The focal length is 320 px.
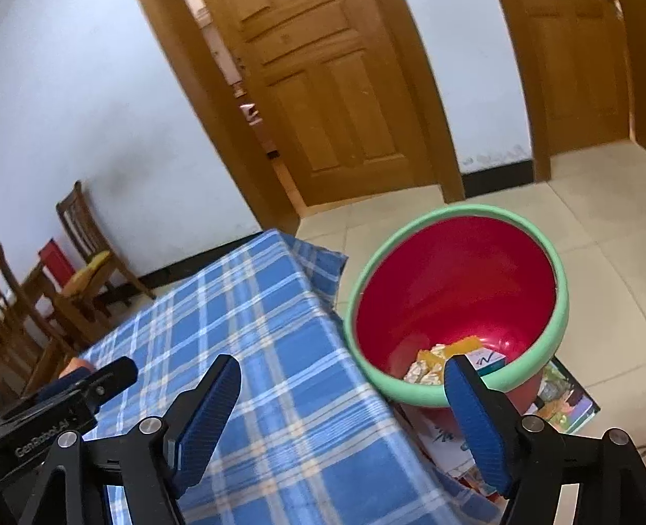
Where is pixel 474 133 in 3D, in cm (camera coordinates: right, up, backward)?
(61.0, 53.5, -113.8)

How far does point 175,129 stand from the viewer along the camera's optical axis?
1.301 m

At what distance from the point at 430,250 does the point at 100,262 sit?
6.113ft

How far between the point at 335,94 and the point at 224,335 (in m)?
1.364

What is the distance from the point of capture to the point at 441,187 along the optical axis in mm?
1323

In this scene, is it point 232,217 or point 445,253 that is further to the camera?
point 232,217

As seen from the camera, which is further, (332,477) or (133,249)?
(133,249)

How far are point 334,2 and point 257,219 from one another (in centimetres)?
110.0

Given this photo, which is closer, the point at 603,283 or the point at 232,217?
the point at 603,283

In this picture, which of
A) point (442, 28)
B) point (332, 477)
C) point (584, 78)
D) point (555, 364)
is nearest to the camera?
point (332, 477)

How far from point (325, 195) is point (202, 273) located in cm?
133.9

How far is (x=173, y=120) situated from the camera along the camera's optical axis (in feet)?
4.171

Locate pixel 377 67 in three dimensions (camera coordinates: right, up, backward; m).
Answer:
(0.226, 0.865, -1.229)

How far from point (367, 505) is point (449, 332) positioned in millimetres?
368

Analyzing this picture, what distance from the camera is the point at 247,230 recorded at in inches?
64.21

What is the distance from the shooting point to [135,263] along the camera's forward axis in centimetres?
188.9

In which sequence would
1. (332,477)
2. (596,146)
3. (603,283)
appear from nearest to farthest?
(332,477), (603,283), (596,146)

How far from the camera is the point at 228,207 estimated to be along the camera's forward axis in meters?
1.551

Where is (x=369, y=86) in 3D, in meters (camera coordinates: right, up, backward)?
(0.200, 0.806, -1.303)

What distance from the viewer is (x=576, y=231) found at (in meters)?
0.904

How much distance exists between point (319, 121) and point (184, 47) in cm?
76.8

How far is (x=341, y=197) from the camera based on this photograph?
69.17 inches

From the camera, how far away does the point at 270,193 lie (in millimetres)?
1564
